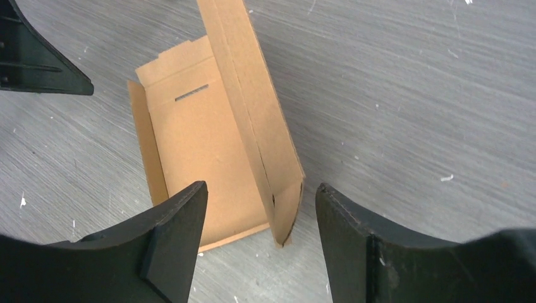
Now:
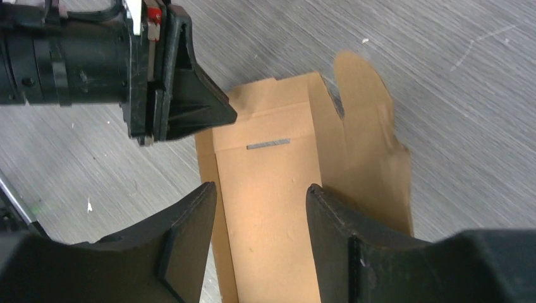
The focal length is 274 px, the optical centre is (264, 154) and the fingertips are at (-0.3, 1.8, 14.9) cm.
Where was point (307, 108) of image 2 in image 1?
[214, 61]
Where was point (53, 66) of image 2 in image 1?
out of view
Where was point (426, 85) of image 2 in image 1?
[295, 26]
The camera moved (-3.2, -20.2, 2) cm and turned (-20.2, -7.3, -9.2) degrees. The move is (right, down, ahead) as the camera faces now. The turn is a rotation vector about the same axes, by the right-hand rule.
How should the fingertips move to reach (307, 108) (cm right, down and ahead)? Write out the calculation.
Match in image 1: (214, 61)
Lens distortion: small
Corrected for the turn = (214, 61) rotated by (20.2, 7.3, 9.2) degrees = (270, -71)
Parallax in y = -71 - 108 = -179 px
Pixels from centre = -71 - 154 = -225 px
Depth = (focal length * move down - pixels from centre * move ahead) / parallax = (274 * (-20.2) - (-225) * 2) / (-179) = (-5534.8 - (-450)) / (-179) = -5084.8 / (-179) = 28.4 cm
Right of the camera = (x - centre x) * depth / focal length = (307 - 264) * 28.4 / 274 = 4.5 cm
Down from the camera = (y - centre y) * depth / focal length = (108 - 154) * 28.4 / 274 = -4.8 cm
Offset = (right, down, depth) - fingertips = (4.5, -4.8, 28.4) - (-0.3, 1.8, 14.9) = (4.8, -6.6, 13.5) cm
Between the fingers? no
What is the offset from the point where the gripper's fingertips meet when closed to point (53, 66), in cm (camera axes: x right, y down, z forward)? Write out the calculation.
Match in image 1: out of view, so can't triangulate
Depth by eye ≈ 15.3 cm
Right of the camera ≈ -12.0 cm
Down from the camera ≈ -5.0 cm
Offset = (right, down, depth) - fingertips = (-12.0, -5.0, 15.3) - (-0.3, 1.8, 14.9) = (-11.7, -6.8, 0.4) cm
Between the fingers? no
